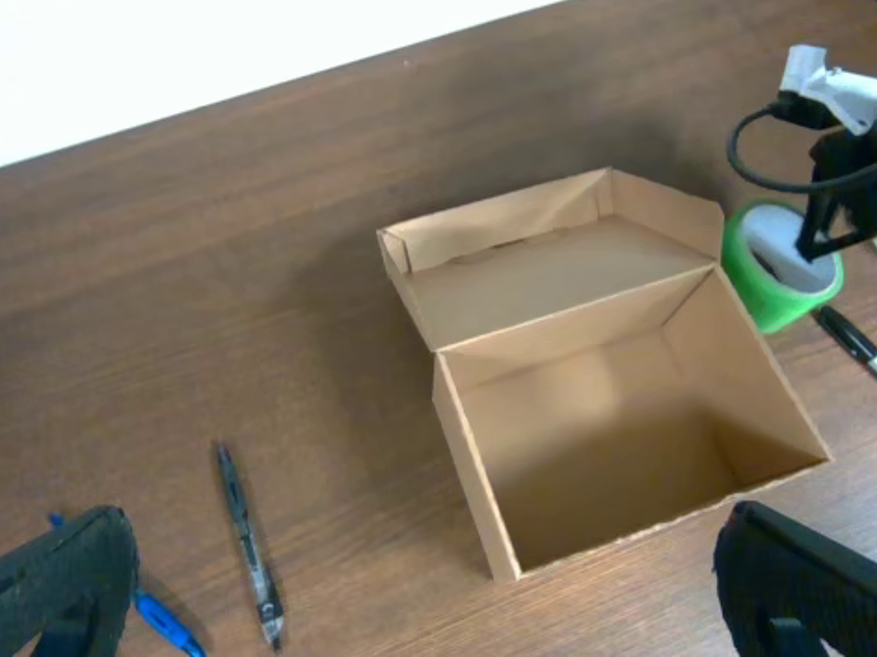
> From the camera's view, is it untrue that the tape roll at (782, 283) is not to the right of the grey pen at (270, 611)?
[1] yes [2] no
1
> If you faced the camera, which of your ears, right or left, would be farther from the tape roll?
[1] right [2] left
1
